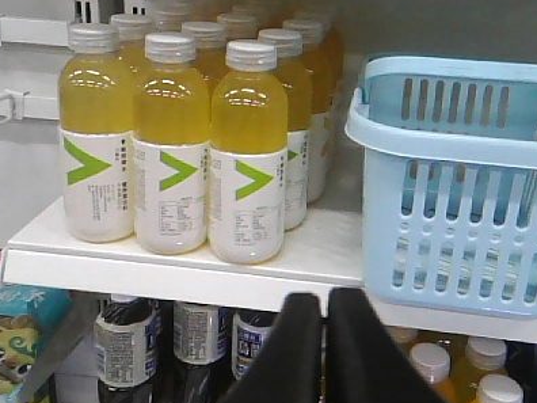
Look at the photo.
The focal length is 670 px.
<question>Are the gripper fingertips closer than 20 inches to the basket? (yes/no)</question>
<answer>Yes.</answer>
